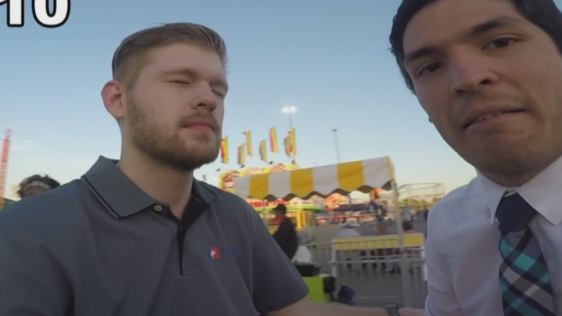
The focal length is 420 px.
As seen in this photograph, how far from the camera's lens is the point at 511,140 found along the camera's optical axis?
104 centimetres

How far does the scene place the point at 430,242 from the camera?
5.01 ft

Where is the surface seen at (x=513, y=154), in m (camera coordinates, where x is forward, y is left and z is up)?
(1.05, -0.55, 0.01)

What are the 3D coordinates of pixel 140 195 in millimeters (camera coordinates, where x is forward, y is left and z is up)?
(1281, 436, -117)

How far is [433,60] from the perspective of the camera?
117 cm

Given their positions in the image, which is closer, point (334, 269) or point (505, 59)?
point (505, 59)

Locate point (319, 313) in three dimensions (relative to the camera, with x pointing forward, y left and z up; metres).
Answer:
(1.75, -0.15, -0.63)

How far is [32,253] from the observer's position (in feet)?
3.28

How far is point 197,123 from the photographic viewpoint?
1.34 meters

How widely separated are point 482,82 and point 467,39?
14cm

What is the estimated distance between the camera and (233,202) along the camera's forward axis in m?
1.69

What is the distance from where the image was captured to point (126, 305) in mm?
1120

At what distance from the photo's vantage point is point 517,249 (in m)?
1.19

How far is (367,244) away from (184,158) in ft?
23.9

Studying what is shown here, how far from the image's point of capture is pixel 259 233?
1.70 m

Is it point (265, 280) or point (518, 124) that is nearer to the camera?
point (518, 124)

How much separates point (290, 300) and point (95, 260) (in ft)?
2.85

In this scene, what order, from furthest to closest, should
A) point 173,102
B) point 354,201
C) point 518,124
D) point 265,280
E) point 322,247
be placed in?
point 354,201 → point 322,247 → point 265,280 → point 173,102 → point 518,124

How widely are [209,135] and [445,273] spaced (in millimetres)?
917

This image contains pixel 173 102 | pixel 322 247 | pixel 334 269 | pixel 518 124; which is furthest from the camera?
pixel 322 247

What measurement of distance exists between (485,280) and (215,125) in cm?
96

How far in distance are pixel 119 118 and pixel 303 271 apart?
2.59 m

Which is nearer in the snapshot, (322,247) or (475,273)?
(475,273)
